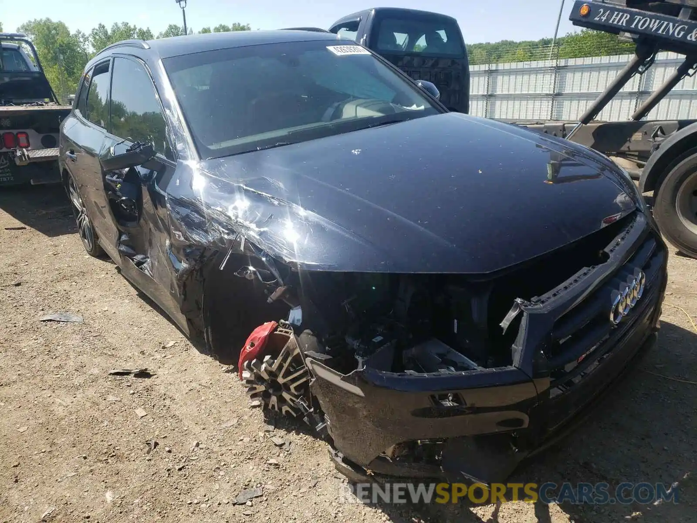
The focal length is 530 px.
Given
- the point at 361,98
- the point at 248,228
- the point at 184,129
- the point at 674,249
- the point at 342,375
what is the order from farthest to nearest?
the point at 674,249 > the point at 361,98 > the point at 184,129 > the point at 248,228 > the point at 342,375

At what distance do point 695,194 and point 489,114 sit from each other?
12417 millimetres

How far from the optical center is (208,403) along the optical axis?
2.88 meters

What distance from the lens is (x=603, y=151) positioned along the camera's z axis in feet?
19.9

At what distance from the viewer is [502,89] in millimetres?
16016

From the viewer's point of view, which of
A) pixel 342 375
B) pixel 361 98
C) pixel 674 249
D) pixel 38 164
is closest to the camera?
pixel 342 375

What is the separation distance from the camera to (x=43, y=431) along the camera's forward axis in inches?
108

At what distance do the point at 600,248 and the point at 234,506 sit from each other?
1897 millimetres

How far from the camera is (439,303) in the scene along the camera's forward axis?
197cm

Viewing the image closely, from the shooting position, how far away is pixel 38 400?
3.03 meters

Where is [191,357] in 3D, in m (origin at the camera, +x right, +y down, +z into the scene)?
(-1.01, 0.62, 3.39)

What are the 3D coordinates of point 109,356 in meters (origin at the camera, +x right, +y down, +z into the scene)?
(-1.58, 0.63, 3.46)

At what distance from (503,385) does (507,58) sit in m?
17.3

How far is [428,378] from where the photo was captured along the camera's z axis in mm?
1654

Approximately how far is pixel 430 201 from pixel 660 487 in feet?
4.89

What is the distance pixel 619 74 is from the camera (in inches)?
241

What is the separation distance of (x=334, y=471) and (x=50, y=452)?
143cm

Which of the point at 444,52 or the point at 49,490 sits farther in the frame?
the point at 444,52

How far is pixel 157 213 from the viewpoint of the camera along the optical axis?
9.49ft

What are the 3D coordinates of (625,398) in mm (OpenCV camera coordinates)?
(1417, 701, 2693)

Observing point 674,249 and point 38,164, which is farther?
point 38,164

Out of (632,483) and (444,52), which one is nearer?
(632,483)

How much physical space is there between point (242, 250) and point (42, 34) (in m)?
55.7
